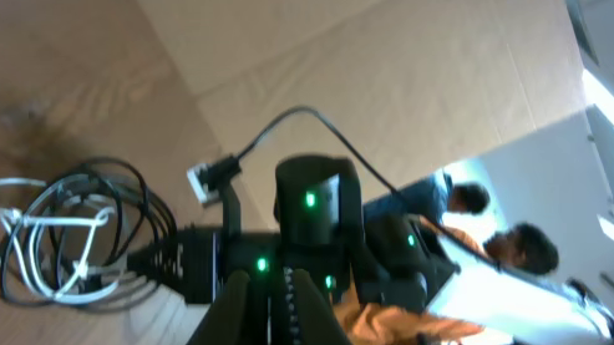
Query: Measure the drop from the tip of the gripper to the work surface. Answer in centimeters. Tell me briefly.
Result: The tool tip's height over the work surface is 27.1 cm.
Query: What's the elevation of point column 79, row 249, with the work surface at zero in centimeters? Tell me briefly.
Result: Relative to the work surface, the height of point column 79, row 249 is 0.0 cm.
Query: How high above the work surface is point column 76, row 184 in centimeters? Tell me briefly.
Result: Relative to the work surface, the height of point column 76, row 184 is 2.4 cm.
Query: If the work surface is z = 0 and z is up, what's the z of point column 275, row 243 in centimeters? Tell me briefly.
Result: Relative to the work surface, the height of point column 275, row 243 is 19.6 cm.
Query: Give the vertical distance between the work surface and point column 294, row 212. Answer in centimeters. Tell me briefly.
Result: Point column 294, row 212 is 23.0 cm above the work surface.
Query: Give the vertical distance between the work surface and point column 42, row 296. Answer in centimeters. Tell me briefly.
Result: Relative to the work surface, the height of point column 42, row 296 is 0.0 cm.
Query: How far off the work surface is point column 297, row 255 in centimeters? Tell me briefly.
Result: Relative to the work surface, the height of point column 297, row 255 is 21.3 cm.
